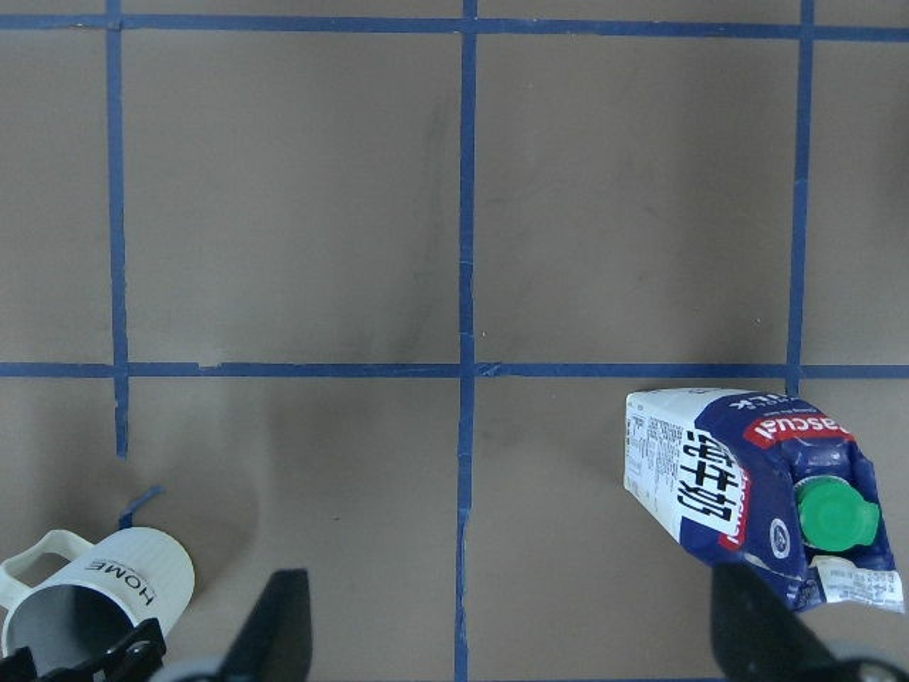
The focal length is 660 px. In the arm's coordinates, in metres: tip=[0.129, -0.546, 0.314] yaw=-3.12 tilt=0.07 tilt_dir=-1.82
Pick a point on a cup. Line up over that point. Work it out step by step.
Cup: pixel (121, 581)
Where the gripper would land: (467, 411)
Error right in the picture ≈ -0.217 m
Error up in the picture ≈ -0.093 m
Picture right, in the arm's axes = (cos(yaw), sin(yaw)) = (cos(-3.12), sin(-3.12)) = (-1.000, -0.022)
Picture up, in the arm's axes = (-sin(yaw), cos(yaw)) = (0.022, -1.000)
Move = error right × picture right + error up × picture up = -0.217 × (-1.000, -0.022) + (-0.093) × (0.022, -1.000) = (0.215, 0.098) m
New position = tip + move = (0.129, -0.546) + (0.215, 0.098) = (0.344, -0.448) m
Distance to move = √(0.215² + 0.098²) = 0.236 m
Lined up before moving (within 0.02 m)? 0.236 ≥ 0.02, so no
